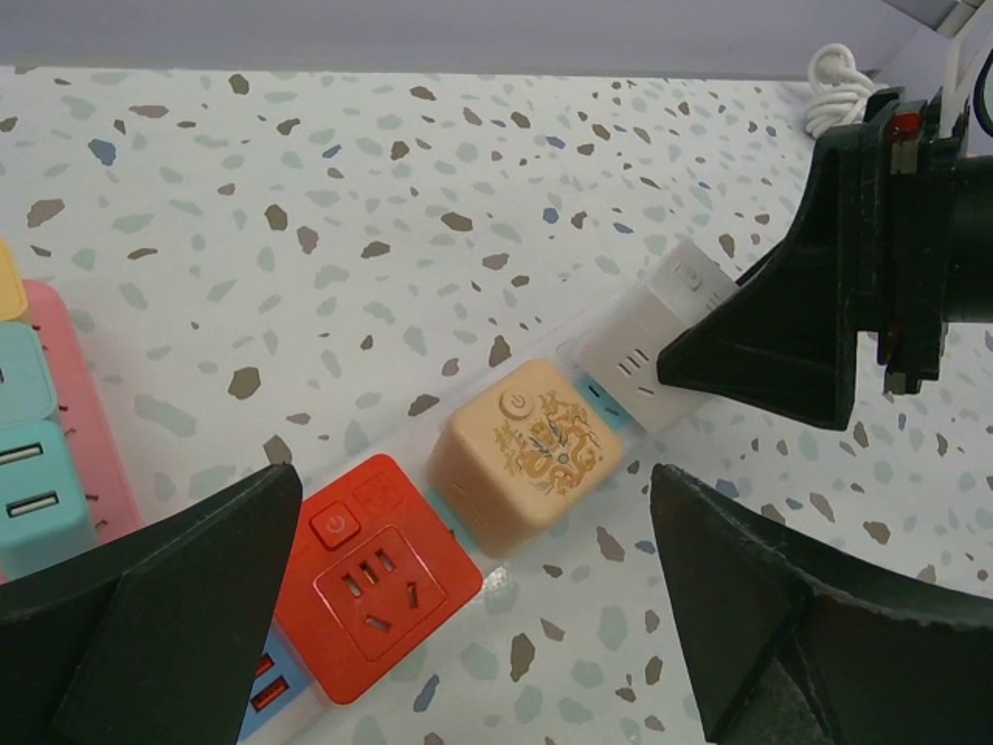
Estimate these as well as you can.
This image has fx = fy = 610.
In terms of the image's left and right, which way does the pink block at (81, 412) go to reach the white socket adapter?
right
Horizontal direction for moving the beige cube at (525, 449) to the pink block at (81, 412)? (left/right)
left
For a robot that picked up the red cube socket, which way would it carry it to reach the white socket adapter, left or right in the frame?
right
